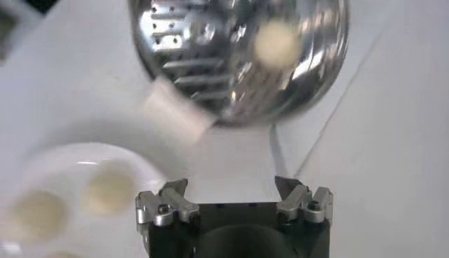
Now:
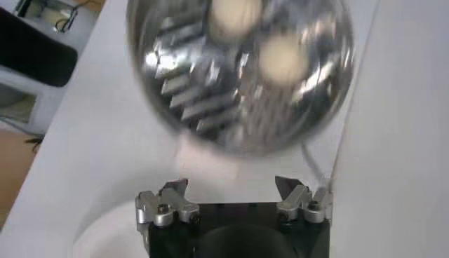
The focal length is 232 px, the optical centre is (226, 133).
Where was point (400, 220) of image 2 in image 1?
[354, 227]
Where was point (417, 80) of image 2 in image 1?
[398, 101]
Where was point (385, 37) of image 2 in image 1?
[379, 53]
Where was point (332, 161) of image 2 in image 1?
[304, 157]
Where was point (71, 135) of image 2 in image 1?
[42, 63]
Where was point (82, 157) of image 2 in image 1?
[50, 89]
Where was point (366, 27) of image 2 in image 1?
[364, 39]
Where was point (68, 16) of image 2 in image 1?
out of view
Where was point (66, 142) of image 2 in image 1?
[36, 69]
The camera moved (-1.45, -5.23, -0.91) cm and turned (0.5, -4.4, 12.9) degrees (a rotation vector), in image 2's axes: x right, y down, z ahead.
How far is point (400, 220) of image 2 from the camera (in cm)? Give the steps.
Match in image 1: (354, 227)
Lens distortion: small
Without the rotation = (354, 227) rotated by (-0.5, 4.4, -12.9) degrees = (398, 199)
Parallax in y = 199 − 220 = -21 px
Pixels from centre = 199 − 133 = 66 px
Depth = (focal length × move down − pixels from centre × move ahead) / parallax = (232 × (-5.23) − 66 × (-0.91)) / (-21) = (-1213.36 − (-60.06)) / (-21) = -1153.3 / (-21) = 54.9 cm
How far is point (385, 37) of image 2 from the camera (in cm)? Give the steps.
Match in image 1: (379, 53)
Lens distortion: small
Without the rotation = (379, 53) rotated by (-0.5, 4.4, -12.9) degrees = (382, 15)
Parallax in y = 15 − 37 = -22 px
Pixels from centre = 15 − 133 = -118 px
Depth = (focal length × move down − pixels from centre × move ahead) / parallax = (232 × (-5.23) − (-118) × (-0.91)) / (-22) = (-1213.36 − 107.38) / (-22) = -1320.74 / (-22) = 60.0 cm
